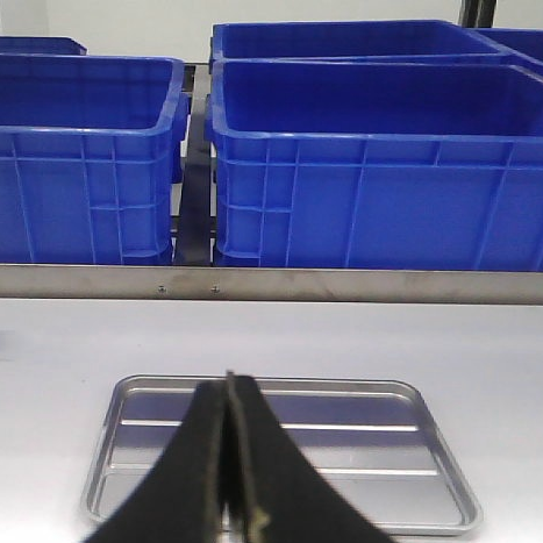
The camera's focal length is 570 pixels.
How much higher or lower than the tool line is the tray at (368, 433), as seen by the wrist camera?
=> I'd say 184 mm down.
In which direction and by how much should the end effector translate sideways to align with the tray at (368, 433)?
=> Just about 103 mm to the right.
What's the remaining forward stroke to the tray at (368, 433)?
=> About 245 mm, forward only.
